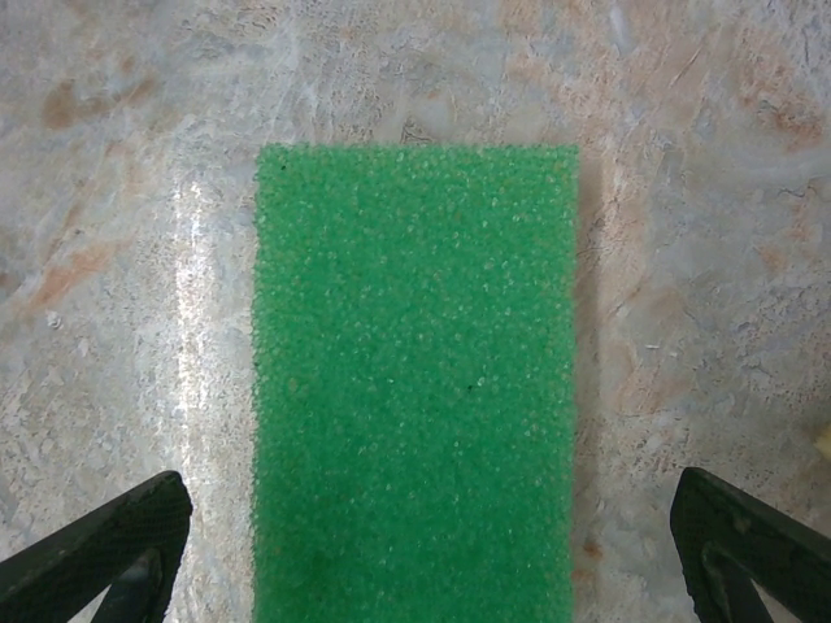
### What's the sideways correction so the jaws line up with the green sponge near (413, 273)? A rough figure will do.
Left: 4 mm.

### Tool tip moves 90 mm along its heading. Still short of the green sponge near (413, 273) afterwards? Yes or no?
No.

### How much higher or lower than the tool line is the green sponge near (413, 273), as seen by the wrist camera? A rough figure will do.
Up: 27 mm.

